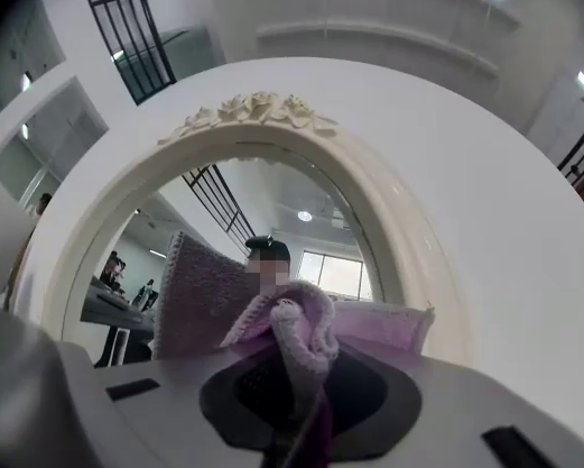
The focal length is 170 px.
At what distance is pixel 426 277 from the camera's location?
0.266ft

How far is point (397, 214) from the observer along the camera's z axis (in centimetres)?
10.8

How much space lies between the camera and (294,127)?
0.643 ft

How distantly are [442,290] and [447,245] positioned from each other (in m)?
0.036

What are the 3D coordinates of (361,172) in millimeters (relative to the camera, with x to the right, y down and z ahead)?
(58, -54, 136)

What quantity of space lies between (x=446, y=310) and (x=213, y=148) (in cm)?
34.9

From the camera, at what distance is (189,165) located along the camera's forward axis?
0.281 meters

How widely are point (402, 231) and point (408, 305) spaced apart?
0.049m

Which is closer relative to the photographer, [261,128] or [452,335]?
[452,335]

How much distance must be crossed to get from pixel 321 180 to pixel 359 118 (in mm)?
107

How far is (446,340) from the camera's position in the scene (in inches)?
2.35

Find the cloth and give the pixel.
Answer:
(294, 328)

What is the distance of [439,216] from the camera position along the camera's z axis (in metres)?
0.103

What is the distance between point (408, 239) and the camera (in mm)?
96

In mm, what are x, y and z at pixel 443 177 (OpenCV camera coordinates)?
(143, -58, 124)

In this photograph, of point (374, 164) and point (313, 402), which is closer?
point (313, 402)

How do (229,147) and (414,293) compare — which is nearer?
(414,293)

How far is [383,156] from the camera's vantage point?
145mm
